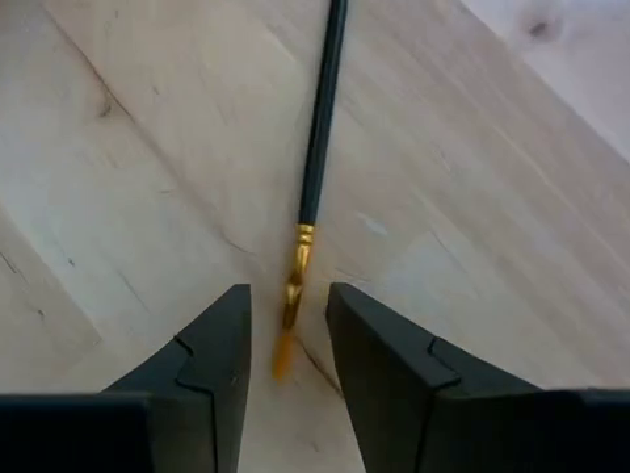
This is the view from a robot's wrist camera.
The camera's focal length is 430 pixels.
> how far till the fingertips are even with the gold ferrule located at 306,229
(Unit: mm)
11 mm.
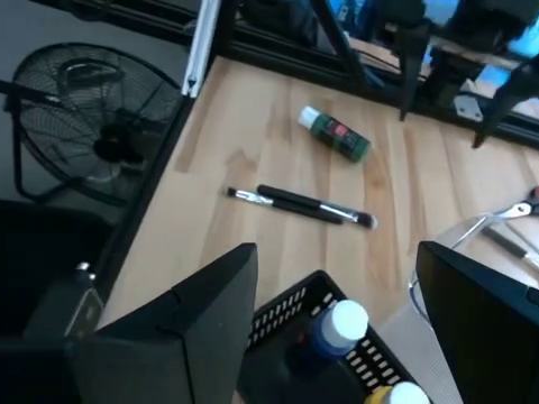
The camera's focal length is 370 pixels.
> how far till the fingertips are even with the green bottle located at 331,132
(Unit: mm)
380 mm.
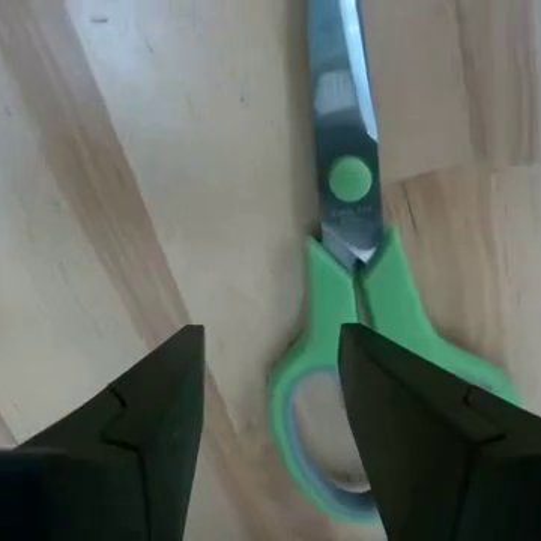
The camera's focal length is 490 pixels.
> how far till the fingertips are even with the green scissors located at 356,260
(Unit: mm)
29 mm.
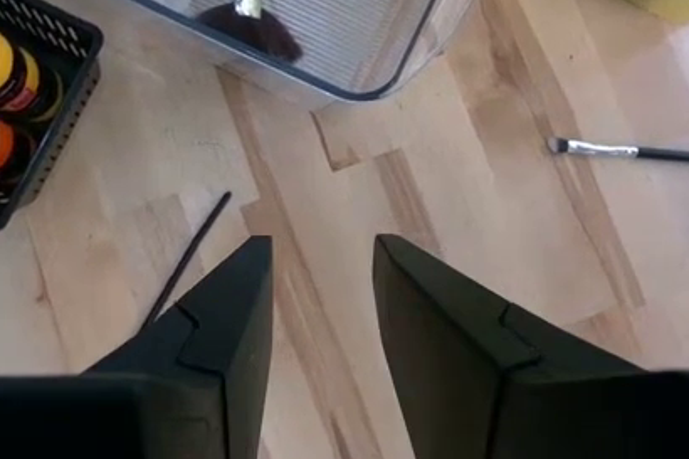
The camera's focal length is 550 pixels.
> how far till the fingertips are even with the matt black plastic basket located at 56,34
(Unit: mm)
208 mm.
